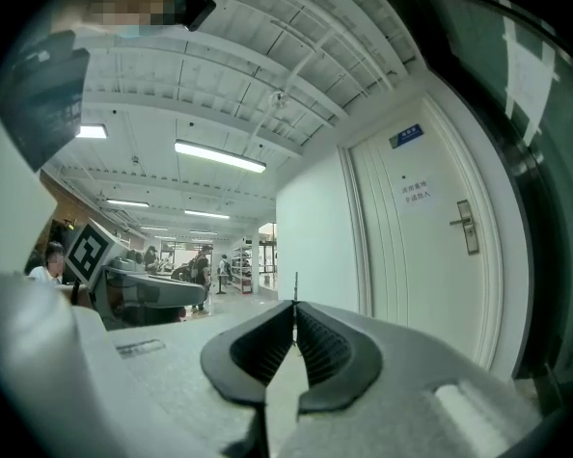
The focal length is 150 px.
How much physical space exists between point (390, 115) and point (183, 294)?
67.29 inches

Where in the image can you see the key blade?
[295, 286]

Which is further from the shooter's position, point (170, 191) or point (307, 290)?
point (170, 191)

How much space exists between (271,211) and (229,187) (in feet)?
4.29

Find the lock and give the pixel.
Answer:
(465, 226)

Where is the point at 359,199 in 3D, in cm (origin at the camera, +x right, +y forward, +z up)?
(65.7, 121.2, 27.0)

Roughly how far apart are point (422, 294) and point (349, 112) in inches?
75.76

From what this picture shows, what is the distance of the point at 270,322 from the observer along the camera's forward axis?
84 mm

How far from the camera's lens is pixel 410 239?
83.4 centimetres

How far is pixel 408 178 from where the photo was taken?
859mm

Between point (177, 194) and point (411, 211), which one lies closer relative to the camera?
point (411, 211)

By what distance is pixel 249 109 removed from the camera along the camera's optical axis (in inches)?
56.80

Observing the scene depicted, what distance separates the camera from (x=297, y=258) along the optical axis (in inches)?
74.01

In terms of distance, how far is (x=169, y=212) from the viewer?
3967 mm

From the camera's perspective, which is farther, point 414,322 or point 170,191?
point 170,191

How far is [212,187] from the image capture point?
3221mm

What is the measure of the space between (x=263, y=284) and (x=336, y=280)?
3.15 metres

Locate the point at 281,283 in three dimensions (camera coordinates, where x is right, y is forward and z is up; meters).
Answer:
(-0.086, 2.161, -0.839)

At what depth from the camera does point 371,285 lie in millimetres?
1047
